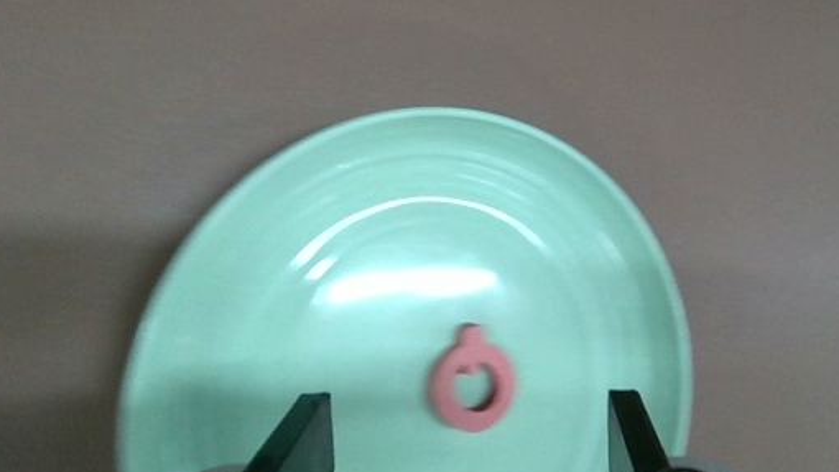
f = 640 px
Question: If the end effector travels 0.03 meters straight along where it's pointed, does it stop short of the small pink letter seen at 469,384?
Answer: Yes.

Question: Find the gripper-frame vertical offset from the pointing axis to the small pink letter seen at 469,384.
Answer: 0.021 meters down.

